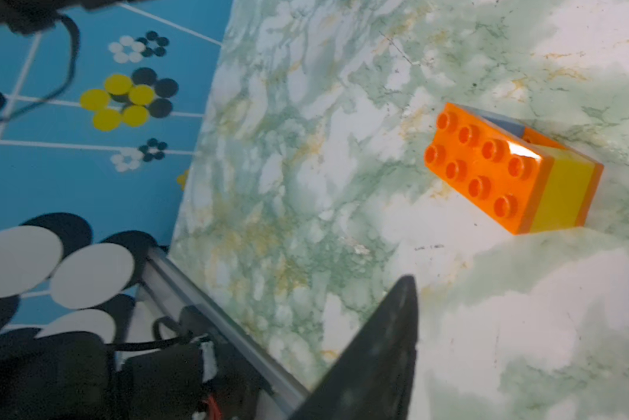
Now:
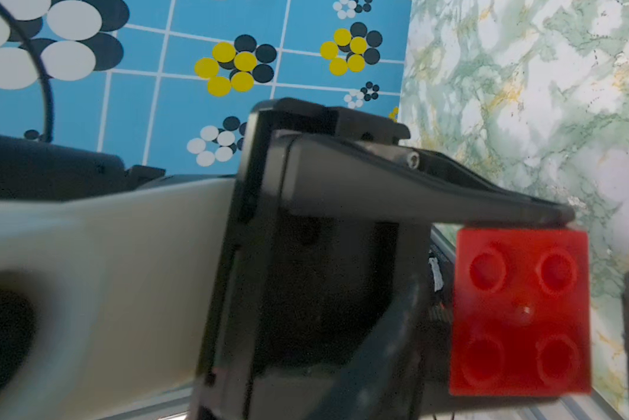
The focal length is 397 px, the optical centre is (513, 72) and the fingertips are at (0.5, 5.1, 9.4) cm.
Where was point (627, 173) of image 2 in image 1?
[404, 215]
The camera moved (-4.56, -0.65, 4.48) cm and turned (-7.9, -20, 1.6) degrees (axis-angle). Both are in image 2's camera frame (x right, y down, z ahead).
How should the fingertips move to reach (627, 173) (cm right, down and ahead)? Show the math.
Same point in image 1: (404, 215)
Lens distortion: small
Corrected for the turn = (404, 215) rotated by (7.9, 20, -1.6) degrees = (550, 153)
Parallax in x = 550 - 627 = -77 px
Pixels from centre = 550 - 513 = 37 px
Depth = (focal length * move right - pixels from centre * move ahead) / parallax = (397 * (-4.56) - 37 * 4.48) / (-77) = (-1810.32 - 165.76) / (-77) = -1976.08 / (-77) = 25.7 cm
Right of the camera ~ 7.4 cm
Down from the camera ~ 6.1 cm
From the fingertips = (right, down, depth) - fingertips = (7.4, 6.1, 25.7) - (0.5, 5.1, 9.4) = (6.9, 1.0, 16.3) cm
Between the fingers? no
